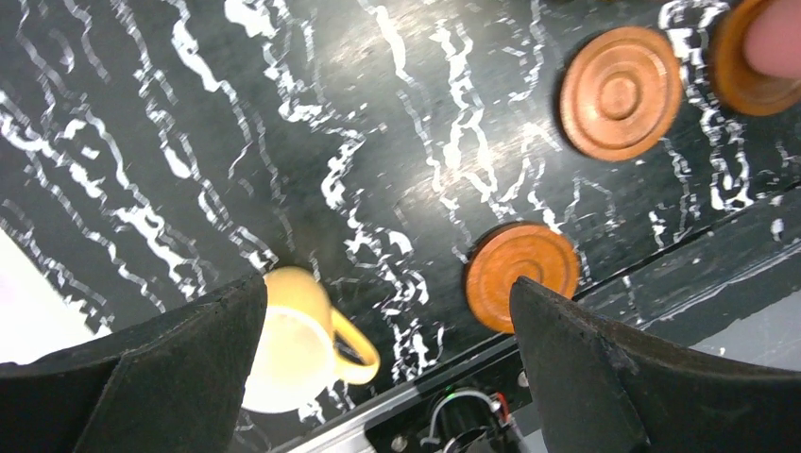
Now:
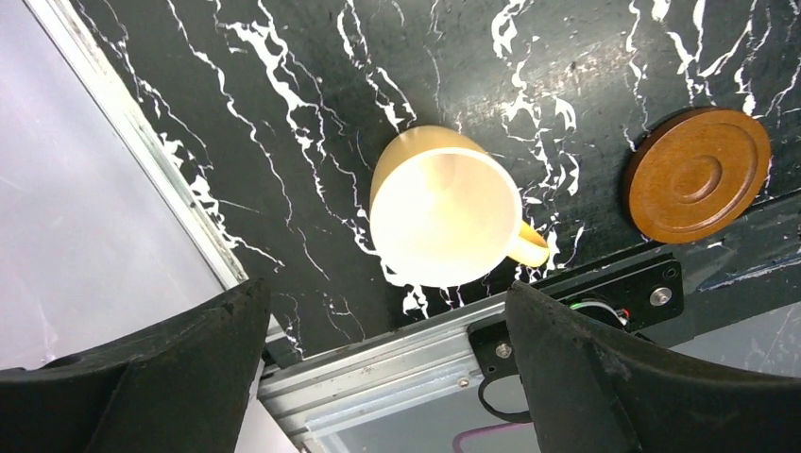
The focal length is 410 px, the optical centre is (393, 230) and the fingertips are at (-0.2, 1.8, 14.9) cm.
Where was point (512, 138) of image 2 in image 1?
[359, 267]
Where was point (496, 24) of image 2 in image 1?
[325, 185]
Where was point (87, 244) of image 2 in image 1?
out of view
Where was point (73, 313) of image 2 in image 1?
out of view
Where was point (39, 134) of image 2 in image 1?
out of view
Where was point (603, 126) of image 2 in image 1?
[435, 247]
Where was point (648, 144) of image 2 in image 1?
[473, 257]
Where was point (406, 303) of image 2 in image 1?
[301, 412]
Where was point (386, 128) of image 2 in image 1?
[254, 271]
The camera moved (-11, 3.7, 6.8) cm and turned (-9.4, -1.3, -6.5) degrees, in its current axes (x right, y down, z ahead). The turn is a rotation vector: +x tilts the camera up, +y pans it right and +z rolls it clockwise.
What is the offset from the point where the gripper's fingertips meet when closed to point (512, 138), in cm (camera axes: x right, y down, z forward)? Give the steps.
Match in image 1: (359, 267)
Lens distortion: small
With the camera's turn undone = (359, 267) rotated by (9.4, 1.3, 6.5) degrees = (368, 196)
Shift in x = 368 - 512 = -144 px
Pixels from centre = 368 - 393 = -25 px
Depth = (focal length × move right - pixels from centre × move ahead) / shift = (410 × (-11) - (-25) × 6.8) / (-144) = (-4510 - (-170)) / (-144) = -4340 / (-144) = 30.1 cm
Right of the camera = (x - centre x) × depth / focal length = (512 - 393) × 30.1 / 410 = 8.7 cm
Down from the camera = (y - centre y) × depth / focal length = (138 - 230) × 30.1 / 410 = -6.8 cm
From the fingertips = (right, down, depth) - fingertips = (8.7, -6.8, 30.1) - (-0.2, 1.8, 14.9) = (8.9, -8.6, 15.2) cm
If I closed now, would that point be between the fingertips? no
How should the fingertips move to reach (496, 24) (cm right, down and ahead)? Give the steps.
Match in image 1: (325, 185)
Lens distortion: small
With the camera's turn undone = (325, 185) rotated by (9.4, 1.3, 6.5) degrees = (342, 108)
Shift in x = 342 - 496 = -154 px
Pixels from centre = 342 - 393 = -51 px
Depth = (focal length × move right - pixels from centre × move ahead) / shift = (410 × (-11) - (-51) × 6.8) / (-154) = (-4510 - (-346.8)) / (-154) = -4163.2 / (-154) = 27.0 cm
Right of the camera ≈ 6.9 cm
Down from the camera ≈ -13.7 cm
From the fingertips = (right, down, depth) - fingertips = (6.9, -13.7, 27.0) - (-0.2, 1.8, 14.9) = (7.1, -15.5, 12.1) cm
If I closed now, would that point be between the fingertips? no
